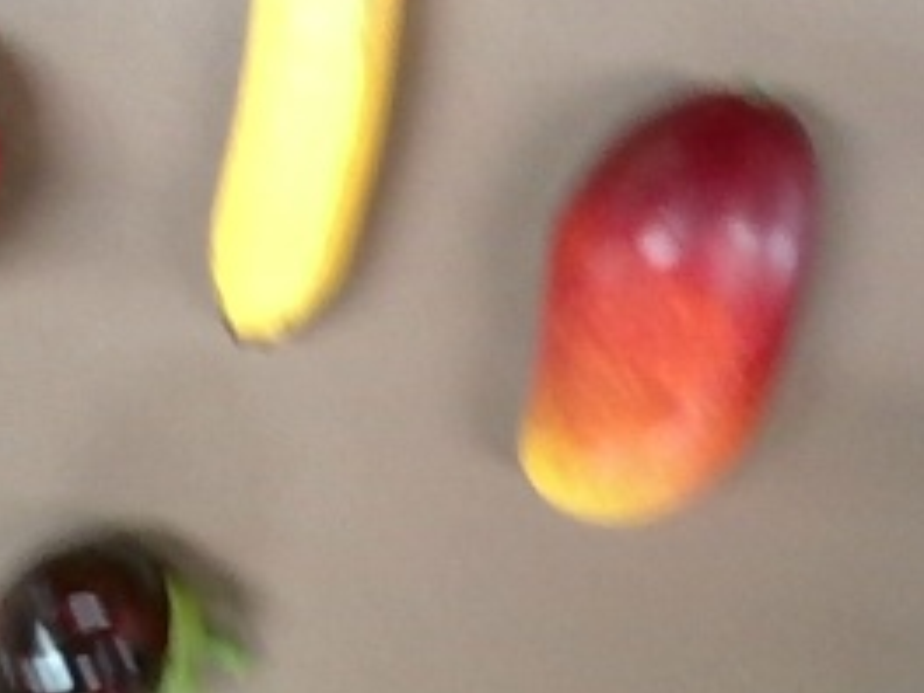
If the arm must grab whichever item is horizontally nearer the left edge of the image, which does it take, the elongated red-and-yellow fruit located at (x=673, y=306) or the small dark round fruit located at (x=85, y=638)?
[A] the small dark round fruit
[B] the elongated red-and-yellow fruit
[A] the small dark round fruit

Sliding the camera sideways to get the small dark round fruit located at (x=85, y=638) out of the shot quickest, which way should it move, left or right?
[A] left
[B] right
[B] right

